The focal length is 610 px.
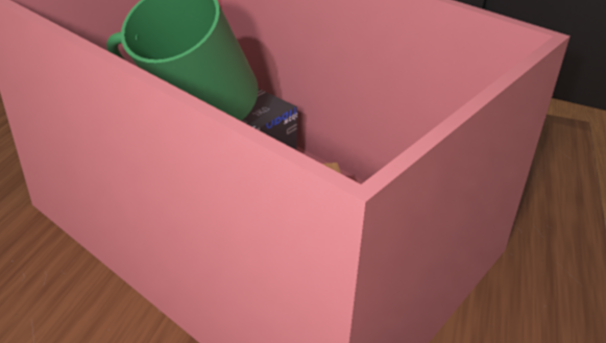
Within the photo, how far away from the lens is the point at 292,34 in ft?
2.034

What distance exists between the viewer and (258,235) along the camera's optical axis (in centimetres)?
35.6

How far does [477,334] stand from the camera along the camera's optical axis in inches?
19.53

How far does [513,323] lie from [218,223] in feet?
0.905

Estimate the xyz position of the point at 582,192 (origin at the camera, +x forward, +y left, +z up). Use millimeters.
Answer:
(649, -302, -23)

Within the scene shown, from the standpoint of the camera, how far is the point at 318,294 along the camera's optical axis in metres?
0.342

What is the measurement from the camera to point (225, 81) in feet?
1.725

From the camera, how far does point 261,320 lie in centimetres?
40.0

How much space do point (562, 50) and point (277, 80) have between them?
0.315m

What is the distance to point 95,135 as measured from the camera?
17.39 inches

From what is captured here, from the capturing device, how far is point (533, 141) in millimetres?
487

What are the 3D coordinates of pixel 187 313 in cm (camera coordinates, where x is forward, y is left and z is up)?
(47.4, 8.9, -10.8)

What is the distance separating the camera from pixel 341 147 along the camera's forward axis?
0.647 metres

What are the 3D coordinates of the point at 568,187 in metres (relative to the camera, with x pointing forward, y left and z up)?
(0.655, -0.290, -0.017)
